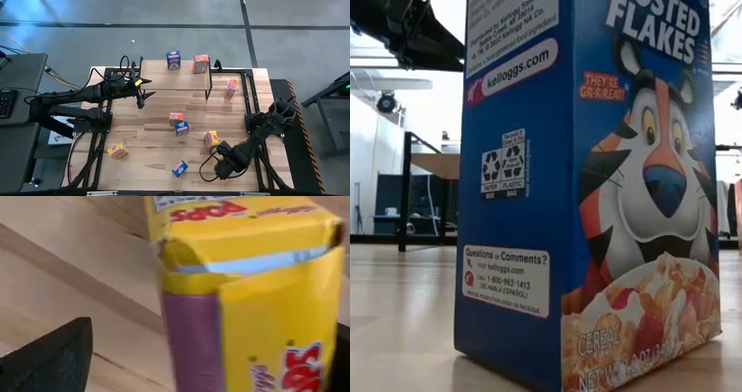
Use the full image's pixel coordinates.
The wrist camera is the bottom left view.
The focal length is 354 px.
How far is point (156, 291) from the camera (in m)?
0.213
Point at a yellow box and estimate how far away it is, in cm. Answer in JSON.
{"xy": [251, 291], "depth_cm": 7.0}
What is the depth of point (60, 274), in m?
0.202
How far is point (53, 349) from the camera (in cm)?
8.2
